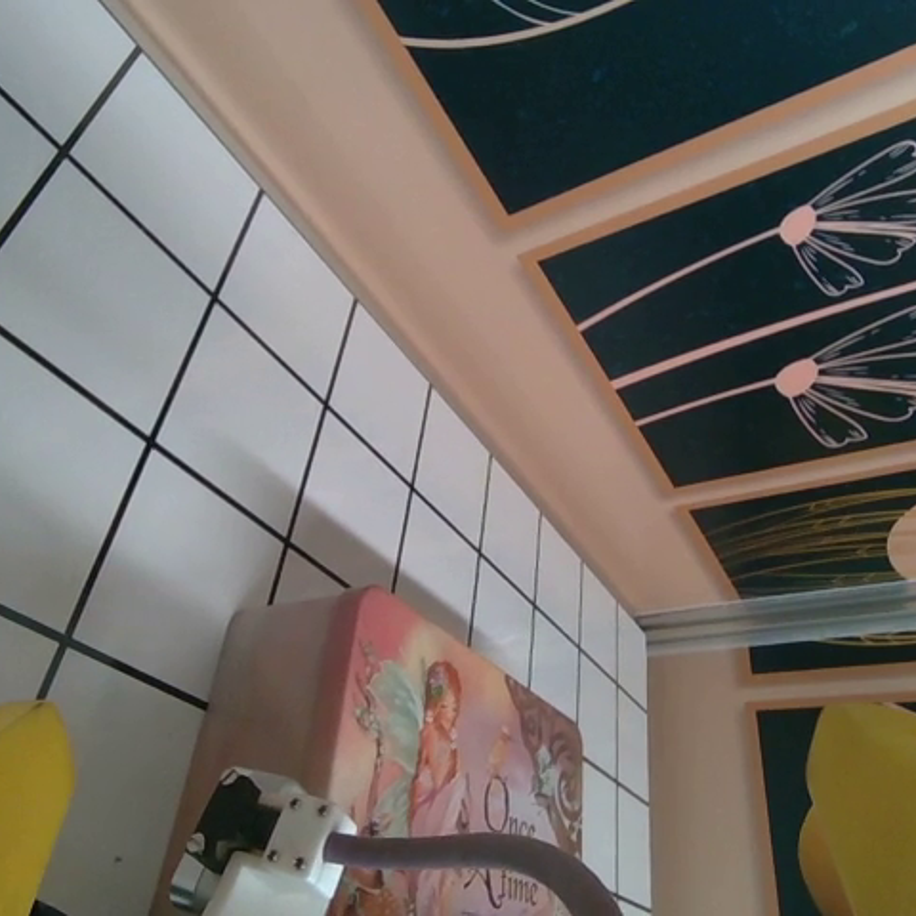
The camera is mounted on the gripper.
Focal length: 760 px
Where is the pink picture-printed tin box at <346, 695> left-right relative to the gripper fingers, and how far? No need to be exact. 4 centimetres to the left
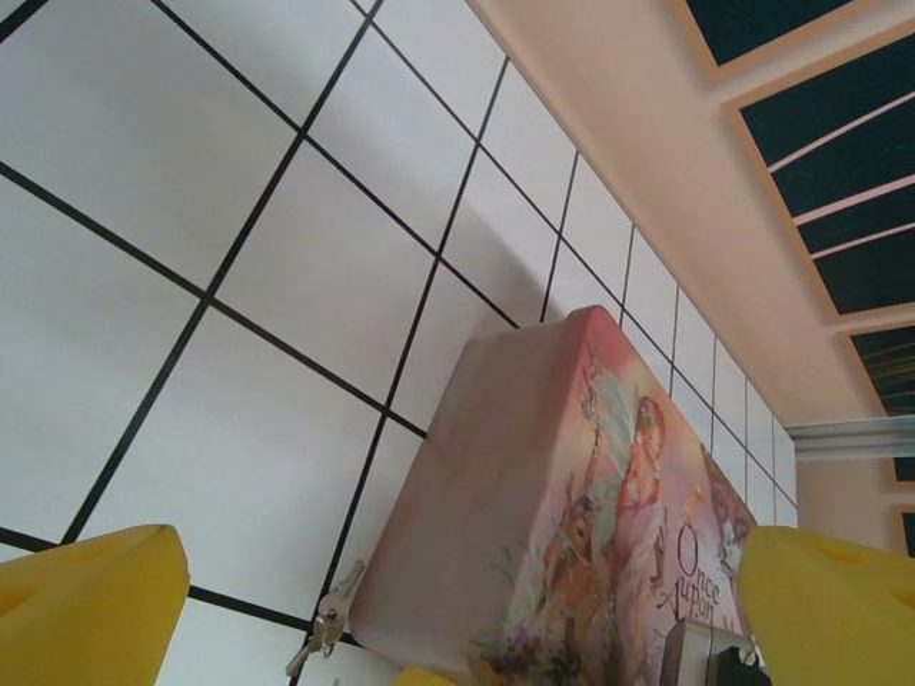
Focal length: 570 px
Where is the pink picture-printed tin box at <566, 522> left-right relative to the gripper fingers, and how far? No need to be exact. 4 centimetres to the right
